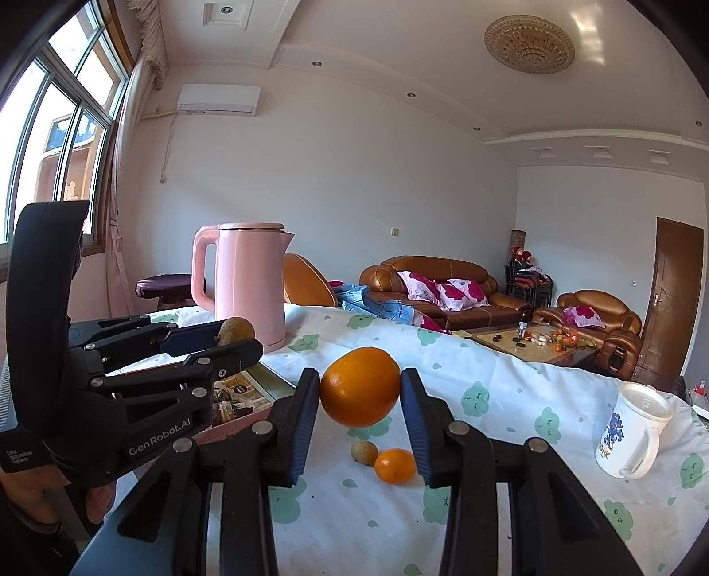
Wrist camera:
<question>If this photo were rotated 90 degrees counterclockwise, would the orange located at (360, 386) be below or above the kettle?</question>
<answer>above</answer>
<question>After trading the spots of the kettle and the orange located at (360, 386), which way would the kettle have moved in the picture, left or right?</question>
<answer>right</answer>
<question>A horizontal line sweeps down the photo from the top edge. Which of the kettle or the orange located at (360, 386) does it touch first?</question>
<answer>the kettle</answer>
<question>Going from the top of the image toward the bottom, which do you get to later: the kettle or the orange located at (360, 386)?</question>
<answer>the orange</answer>
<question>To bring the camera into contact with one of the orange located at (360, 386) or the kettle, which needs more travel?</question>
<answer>the kettle</answer>
